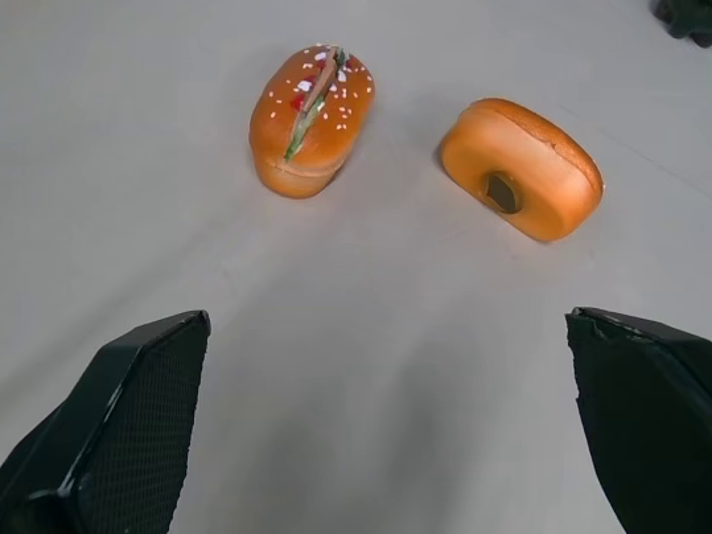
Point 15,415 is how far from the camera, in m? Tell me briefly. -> The estimated depth of point 15,415 from the camera is 0.155 m.
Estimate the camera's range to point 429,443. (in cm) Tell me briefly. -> The camera sees point 429,443 at a depth of 18.0 cm.
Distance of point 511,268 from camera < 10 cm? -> no
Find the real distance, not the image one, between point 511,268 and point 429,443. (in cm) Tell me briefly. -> A straight line from point 511,268 to point 429,443 would be 9.8 cm long.
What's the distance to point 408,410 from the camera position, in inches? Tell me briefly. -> The estimated depth of point 408,410 from the camera is 7.3 in.
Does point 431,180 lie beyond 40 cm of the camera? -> no
